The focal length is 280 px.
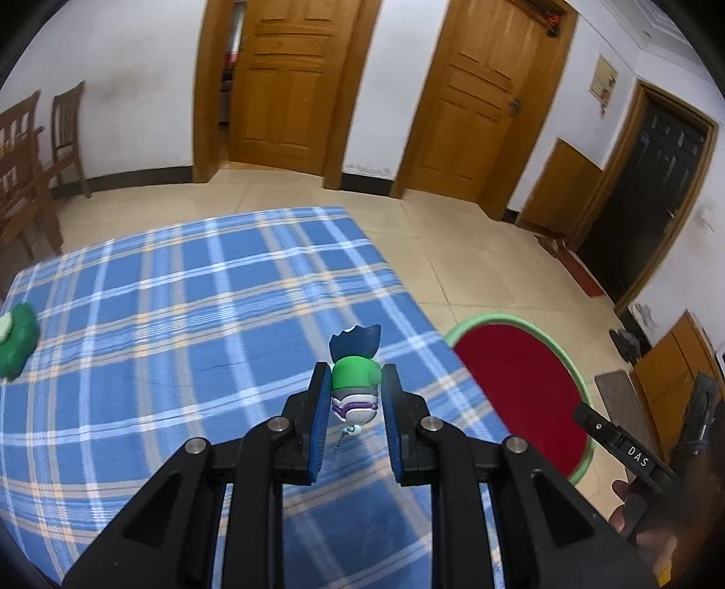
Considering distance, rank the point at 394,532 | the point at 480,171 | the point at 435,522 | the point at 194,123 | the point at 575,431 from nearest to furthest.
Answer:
the point at 435,522, the point at 394,532, the point at 575,431, the point at 194,123, the point at 480,171

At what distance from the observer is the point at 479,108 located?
1547mm

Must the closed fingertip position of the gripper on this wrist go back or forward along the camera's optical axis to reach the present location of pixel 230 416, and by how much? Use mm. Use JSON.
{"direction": "forward", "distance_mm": 40}

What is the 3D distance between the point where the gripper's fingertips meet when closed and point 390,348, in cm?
11.5

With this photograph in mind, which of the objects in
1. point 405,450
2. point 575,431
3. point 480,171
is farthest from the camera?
point 480,171

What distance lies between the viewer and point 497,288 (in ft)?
4.444

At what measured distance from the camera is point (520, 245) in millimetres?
1844

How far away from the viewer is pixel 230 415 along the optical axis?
0.171m

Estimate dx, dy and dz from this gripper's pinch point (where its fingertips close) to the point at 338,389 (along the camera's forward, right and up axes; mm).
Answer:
(-19, -8, -3)

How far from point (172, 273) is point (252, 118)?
189.7 centimetres

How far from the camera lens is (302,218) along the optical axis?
36.2 cm

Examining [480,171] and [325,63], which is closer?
[325,63]

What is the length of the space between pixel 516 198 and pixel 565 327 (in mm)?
1188

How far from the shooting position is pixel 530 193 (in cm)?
187.7

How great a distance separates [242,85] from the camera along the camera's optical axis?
4.525 feet

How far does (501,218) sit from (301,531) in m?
2.425

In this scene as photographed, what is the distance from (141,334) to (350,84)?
1655 mm

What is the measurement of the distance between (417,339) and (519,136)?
2.200m

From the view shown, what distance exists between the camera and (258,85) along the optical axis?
1385 millimetres

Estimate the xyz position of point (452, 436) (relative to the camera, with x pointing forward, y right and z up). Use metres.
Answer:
(0.069, 0.026, -0.039)

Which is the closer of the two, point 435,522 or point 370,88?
point 435,522

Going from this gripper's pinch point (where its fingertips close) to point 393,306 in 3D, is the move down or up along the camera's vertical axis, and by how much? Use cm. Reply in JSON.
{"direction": "up", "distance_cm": 2.8}

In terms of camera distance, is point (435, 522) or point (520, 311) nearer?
point (435, 522)

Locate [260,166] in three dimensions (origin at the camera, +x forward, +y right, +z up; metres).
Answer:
(1.811, -0.733, 0.989)

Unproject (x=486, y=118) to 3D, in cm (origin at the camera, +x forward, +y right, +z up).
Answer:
(160.7, 95.3, 136.3)

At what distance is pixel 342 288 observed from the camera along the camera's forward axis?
0.282m

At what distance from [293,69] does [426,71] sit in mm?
836
